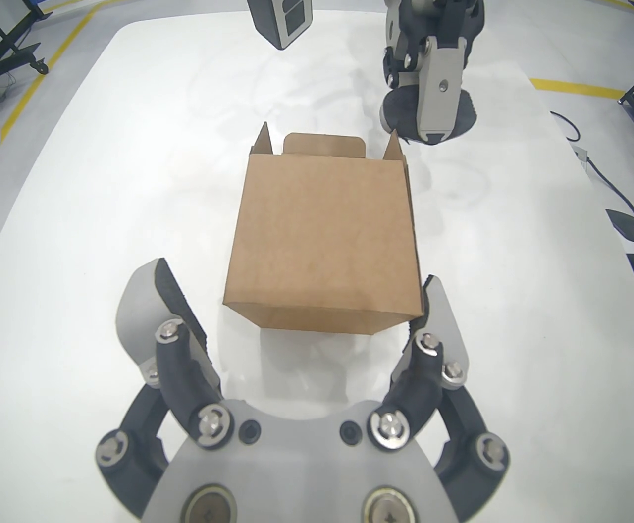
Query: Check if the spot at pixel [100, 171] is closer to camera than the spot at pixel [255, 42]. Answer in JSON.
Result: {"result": true}
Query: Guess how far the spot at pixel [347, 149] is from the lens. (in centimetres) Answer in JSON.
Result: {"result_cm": 21.4}
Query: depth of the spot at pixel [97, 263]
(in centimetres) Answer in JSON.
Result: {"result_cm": 18.9}
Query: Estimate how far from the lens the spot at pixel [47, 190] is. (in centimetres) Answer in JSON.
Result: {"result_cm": 21.8}
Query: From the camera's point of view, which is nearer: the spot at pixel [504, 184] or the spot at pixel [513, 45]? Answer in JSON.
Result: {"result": "spot at pixel [504, 184]"}
